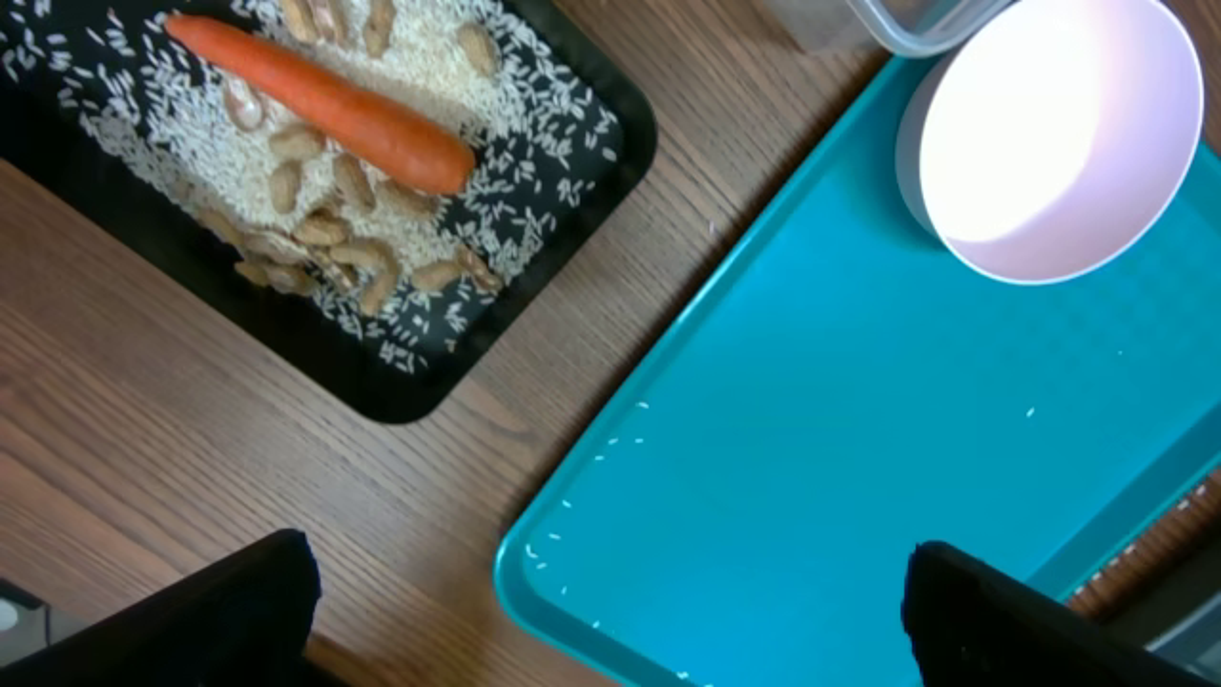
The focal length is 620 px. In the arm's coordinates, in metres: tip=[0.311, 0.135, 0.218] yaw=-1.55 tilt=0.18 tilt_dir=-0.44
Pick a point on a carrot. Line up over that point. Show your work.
Carrot: pixel (388, 134)
Where the gripper would land: (574, 282)
Gap right in the image ~ -0.077 m
Gap up in the image ~ 0.069 m
Image right, in the arm's axes = (cos(yaw), sin(yaw)) = (cos(-1.55), sin(-1.55)) = (0.021, -1.000)
Image up, in the arm's axes = (-sin(yaw), cos(yaw)) = (1.000, 0.021)
Move = gap right * image right + gap up * image up = -0.077 * (0.021, -1.000) + 0.069 * (1.000, 0.021) = (0.067, 0.078) m
Goal = tip + move = (0.311, 0.135) + (0.067, 0.078) = (0.378, 0.213) m
Distance to move = sqrt(0.067**2 + 0.078**2) = 0.103 m
Lined up before moving (within 0.02 m)? 0.103 >= 0.02, so no
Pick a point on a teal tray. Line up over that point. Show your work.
Teal tray: pixel (874, 403)
Where the gripper would land: (574, 282)
Gap right in the image ~ 0.164 m
Gap up in the image ~ -0.067 m
Image right, in the arm's axes = (cos(yaw), sin(yaw)) = (cos(-1.55), sin(-1.55)) = (0.021, -1.000)
Image up, in the arm's axes = (-sin(yaw), cos(yaw)) = (1.000, 0.021)
Move = gap right * image right + gap up * image up = 0.164 * (0.021, -1.000) + (-0.067) * (1.000, 0.021) = (-0.064, -0.165) m
Goal = tip + move = (0.311, 0.135) + (-0.064, -0.165) = (0.247, -0.030) m
Distance to move = sqrt((-0.064)**2 + (-0.165)**2) = 0.177 m
Lined up before moving (within 0.02 m)? 0.177 >= 0.02, so no
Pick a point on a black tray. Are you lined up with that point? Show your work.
Black tray: pixel (48, 149)
Where the gripper would land: (574, 282)
Gap right in the image ~ -0.222 m
Gap up in the image ~ 0.062 m
Image right, in the arm's axes = (cos(yaw), sin(yaw)) = (cos(-1.55), sin(-1.55)) = (0.021, -1.000)
Image up, in the arm's axes = (-sin(yaw), cos(yaw)) = (1.000, 0.021)
Move = gap right * image right + gap up * image up = -0.222 * (0.021, -1.000) + 0.062 * (1.000, 0.021) = (0.057, 0.223) m
Goal = tip + move = (0.311, 0.135) + (0.057, 0.223) = (0.368, 0.358) m
Distance to move = sqrt(0.057**2 + 0.223**2) = 0.230 m
Lined up (within 0.02 m)? 0.230 >= 0.02, so no
